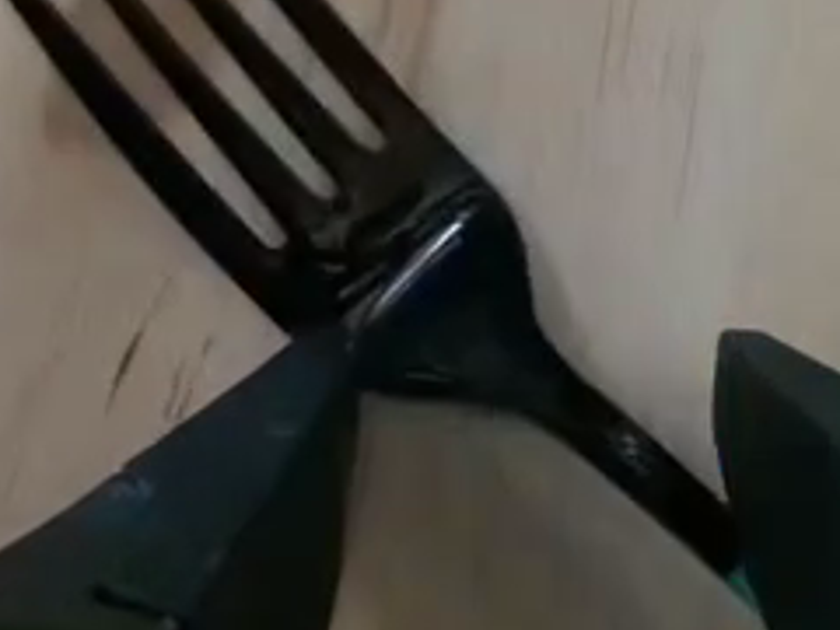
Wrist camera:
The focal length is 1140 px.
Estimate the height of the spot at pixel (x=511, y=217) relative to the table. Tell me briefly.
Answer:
Its height is 0 mm.
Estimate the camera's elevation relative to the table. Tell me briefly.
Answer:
The camera is at 109 mm.
